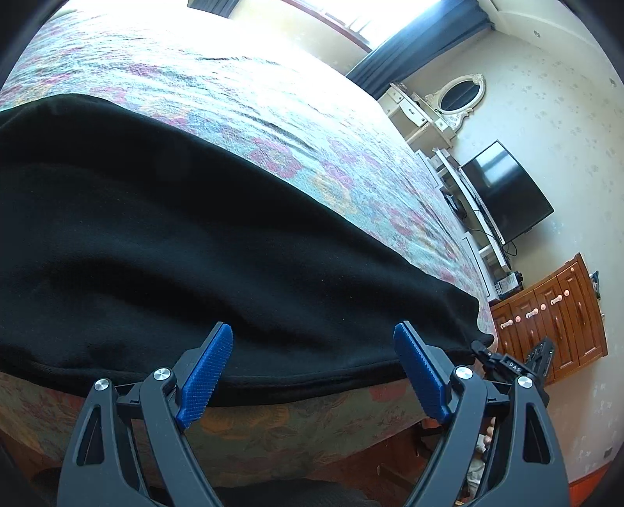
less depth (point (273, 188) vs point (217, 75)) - point (273, 188)
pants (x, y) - (195, 242)
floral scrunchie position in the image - not found
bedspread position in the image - (273, 117)
